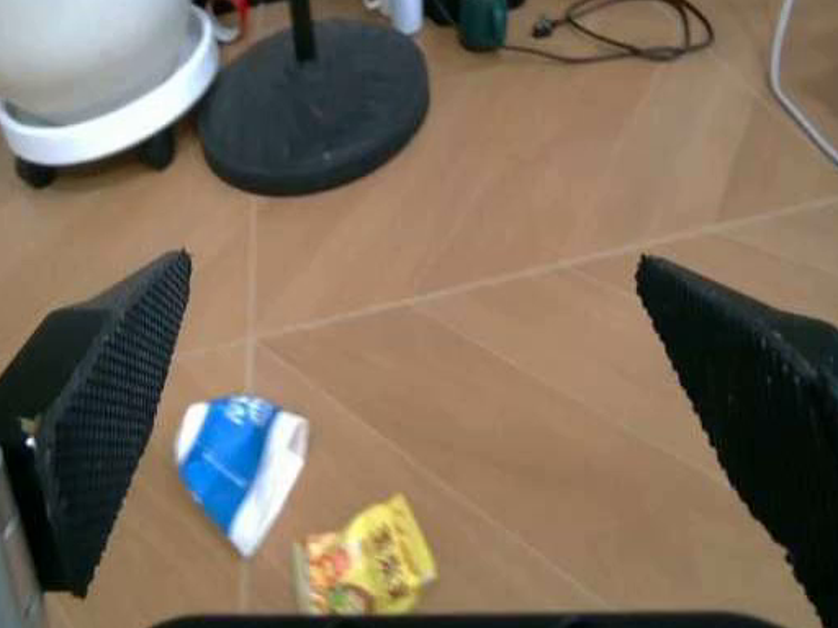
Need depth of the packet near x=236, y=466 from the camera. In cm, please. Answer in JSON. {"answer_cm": 49.0}
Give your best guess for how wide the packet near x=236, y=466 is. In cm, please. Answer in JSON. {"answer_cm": 11.3}
